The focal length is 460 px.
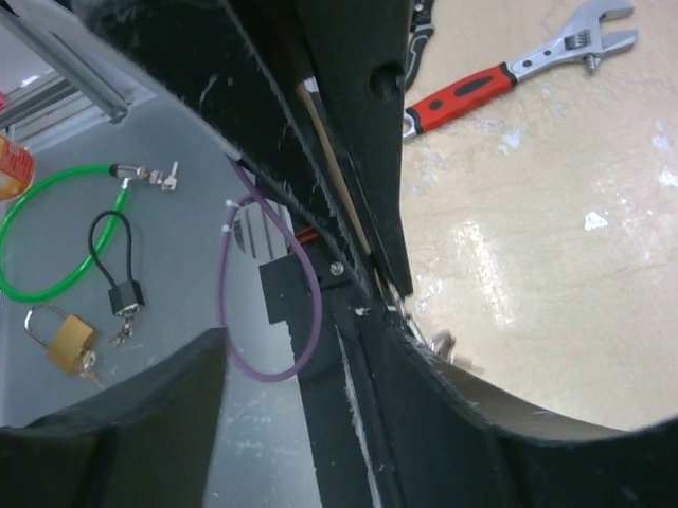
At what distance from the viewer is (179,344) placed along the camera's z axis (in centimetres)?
47.8

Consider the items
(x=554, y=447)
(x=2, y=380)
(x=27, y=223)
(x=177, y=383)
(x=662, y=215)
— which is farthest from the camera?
(x=27, y=223)

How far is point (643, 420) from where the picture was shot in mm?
349

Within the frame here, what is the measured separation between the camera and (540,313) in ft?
1.296

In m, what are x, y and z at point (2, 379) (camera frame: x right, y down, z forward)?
(-0.413, 0.154, 0.533)

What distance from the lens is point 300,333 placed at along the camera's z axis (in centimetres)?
44.3

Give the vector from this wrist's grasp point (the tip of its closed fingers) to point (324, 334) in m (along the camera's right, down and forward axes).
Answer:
(-0.003, 0.049, 0.289)

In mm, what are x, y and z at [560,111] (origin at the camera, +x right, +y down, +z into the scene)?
(212, -136, 453)

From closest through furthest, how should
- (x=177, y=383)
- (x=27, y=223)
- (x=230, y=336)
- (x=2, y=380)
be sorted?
(x=177, y=383) < (x=230, y=336) < (x=2, y=380) < (x=27, y=223)

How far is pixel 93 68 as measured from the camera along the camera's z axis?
591 mm

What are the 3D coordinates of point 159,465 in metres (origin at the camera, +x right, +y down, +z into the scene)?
(-0.032, 0.037, 0.078)

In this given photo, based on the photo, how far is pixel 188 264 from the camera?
510 millimetres

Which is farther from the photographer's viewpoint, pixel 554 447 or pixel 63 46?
pixel 63 46

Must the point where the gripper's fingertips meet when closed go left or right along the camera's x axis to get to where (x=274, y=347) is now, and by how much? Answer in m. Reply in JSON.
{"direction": "left", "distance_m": 0.052}

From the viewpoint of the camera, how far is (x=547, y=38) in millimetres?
485

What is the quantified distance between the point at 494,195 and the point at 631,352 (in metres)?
0.173

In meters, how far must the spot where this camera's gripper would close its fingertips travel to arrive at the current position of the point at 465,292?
0.299

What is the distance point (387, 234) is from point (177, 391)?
0.069 meters

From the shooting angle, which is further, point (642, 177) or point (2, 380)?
point (2, 380)

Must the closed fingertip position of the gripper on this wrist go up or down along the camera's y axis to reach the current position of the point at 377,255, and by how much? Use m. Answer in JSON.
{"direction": "up", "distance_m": 0.028}

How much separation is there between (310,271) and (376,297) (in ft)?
1.006

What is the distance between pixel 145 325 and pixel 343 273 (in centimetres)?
23.3

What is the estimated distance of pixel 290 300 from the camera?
1.503 feet

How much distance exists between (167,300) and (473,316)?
0.321 meters

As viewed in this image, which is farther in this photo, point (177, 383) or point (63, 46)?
point (63, 46)

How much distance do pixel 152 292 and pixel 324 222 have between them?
442 mm

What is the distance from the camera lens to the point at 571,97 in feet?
1.493
